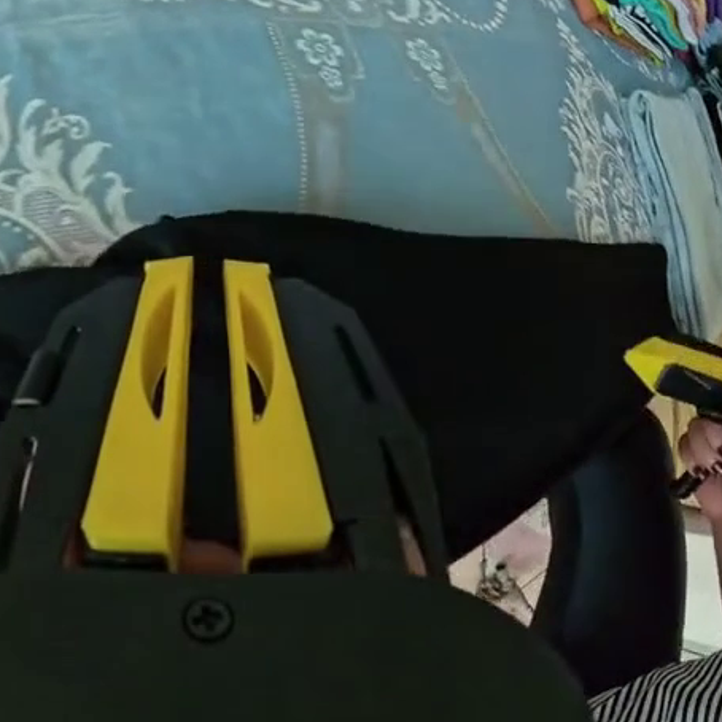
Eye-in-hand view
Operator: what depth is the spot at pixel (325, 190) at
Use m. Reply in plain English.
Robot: Measured from the camera, the spot at pixel (325, 190) is 0.322 m away.
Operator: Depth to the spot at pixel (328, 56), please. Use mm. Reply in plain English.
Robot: Looking through the camera, the spot at pixel (328, 56) is about 326 mm away.
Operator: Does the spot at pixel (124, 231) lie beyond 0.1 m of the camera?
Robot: Yep
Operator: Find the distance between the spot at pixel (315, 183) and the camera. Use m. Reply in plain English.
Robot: From the lens, the spot at pixel (315, 183) is about 0.318 m away.
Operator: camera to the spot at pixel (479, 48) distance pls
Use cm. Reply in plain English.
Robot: The estimated depth of the spot at pixel (479, 48) from the camera is 42.9 cm.
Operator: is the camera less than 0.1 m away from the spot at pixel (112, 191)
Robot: Nope
